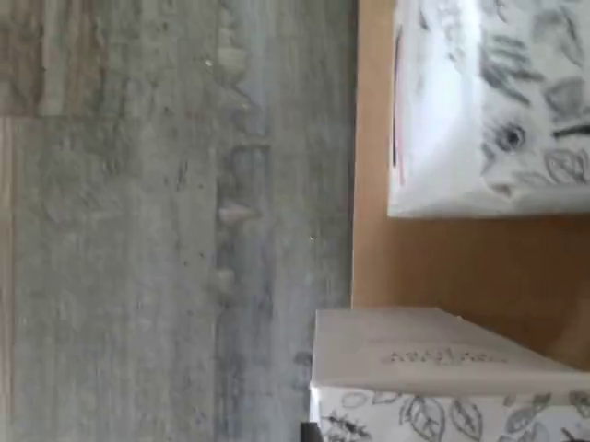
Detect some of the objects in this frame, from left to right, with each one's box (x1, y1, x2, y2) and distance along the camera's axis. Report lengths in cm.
brown cardboard box: [353, 0, 590, 368]; 32.2 cm
white floral package: [388, 0, 590, 216]; 14.2 cm

